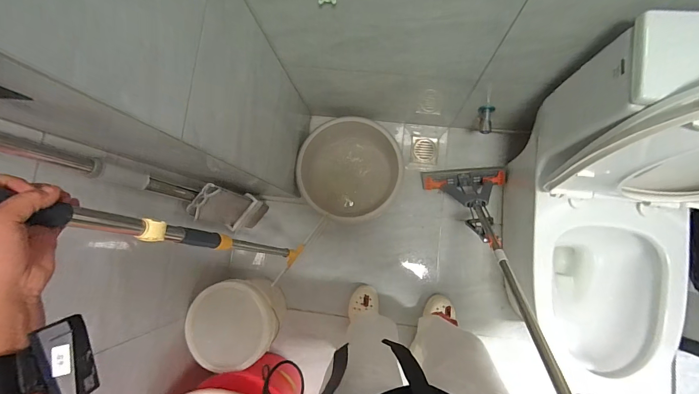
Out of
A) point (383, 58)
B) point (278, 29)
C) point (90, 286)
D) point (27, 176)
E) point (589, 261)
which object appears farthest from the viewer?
point (589, 261)

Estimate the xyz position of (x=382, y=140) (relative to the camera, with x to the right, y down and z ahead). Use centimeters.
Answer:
(12.0, -20.6, 123.9)

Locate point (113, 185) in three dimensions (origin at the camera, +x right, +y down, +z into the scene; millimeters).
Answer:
(-506, -24, 736)

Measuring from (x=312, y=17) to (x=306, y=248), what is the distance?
750 millimetres

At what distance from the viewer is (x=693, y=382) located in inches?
42.83

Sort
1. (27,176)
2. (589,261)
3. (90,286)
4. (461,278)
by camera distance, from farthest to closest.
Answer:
(461,278), (589,261), (90,286), (27,176)

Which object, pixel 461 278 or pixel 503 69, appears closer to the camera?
pixel 503 69

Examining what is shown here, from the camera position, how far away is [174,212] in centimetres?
100.0

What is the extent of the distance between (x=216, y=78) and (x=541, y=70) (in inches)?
29.29

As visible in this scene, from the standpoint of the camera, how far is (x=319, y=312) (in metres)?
1.274

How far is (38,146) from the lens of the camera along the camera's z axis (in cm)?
55.3

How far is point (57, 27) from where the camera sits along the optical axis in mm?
336

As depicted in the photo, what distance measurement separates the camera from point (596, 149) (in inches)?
25.93

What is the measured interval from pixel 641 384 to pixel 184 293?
151.9cm

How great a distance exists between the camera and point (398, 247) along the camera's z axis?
1274 mm

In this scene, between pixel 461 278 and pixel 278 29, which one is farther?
pixel 461 278

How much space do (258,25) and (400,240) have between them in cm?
84.1

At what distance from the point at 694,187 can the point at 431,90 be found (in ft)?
2.549

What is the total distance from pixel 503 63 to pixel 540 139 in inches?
9.36

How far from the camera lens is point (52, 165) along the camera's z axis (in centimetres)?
58.1

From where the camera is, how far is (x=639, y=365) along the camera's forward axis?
33.01 inches

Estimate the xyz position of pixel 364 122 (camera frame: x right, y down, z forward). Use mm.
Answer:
(55, -263, 1213)

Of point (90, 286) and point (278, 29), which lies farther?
point (278, 29)
